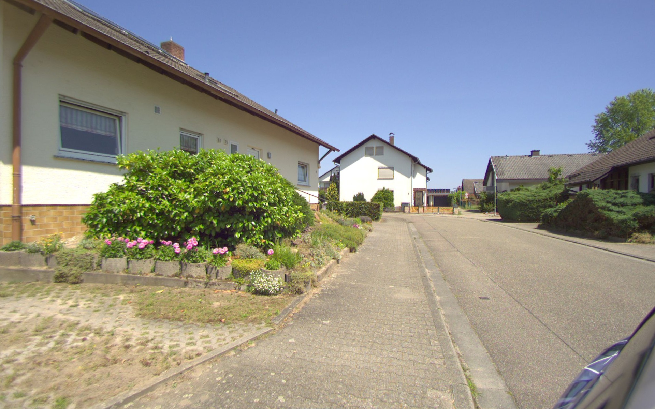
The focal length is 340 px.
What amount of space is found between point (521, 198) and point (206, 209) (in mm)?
23486

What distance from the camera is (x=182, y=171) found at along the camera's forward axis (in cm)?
622

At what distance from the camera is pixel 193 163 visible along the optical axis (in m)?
6.37

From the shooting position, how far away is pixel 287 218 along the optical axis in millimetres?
6358

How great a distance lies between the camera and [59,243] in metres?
6.06

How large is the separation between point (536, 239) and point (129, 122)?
553 inches

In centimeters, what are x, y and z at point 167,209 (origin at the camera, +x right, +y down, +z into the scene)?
(-257, 14, 558)

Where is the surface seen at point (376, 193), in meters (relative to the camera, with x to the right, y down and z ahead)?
(6.45, -0.79, 40.68)

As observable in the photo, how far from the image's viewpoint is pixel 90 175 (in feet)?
22.7

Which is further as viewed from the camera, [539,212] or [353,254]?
[539,212]

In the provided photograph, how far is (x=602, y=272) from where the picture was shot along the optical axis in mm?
6968

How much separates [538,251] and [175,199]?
9.69 m

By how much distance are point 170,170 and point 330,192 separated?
3925 cm

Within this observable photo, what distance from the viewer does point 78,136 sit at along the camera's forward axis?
405 inches

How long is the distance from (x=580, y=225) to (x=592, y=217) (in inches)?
45.5

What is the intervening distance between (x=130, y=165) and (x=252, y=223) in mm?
2493

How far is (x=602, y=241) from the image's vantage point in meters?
12.4

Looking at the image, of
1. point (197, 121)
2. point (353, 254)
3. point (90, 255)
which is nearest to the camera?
point (90, 255)

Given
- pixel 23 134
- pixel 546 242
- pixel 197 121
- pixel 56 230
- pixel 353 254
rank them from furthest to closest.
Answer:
pixel 546 242 > pixel 197 121 > pixel 353 254 > pixel 56 230 > pixel 23 134

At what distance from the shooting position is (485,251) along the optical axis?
997 cm

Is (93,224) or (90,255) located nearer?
(90,255)

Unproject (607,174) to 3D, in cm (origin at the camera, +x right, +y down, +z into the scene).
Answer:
(1569, -139, 1866)
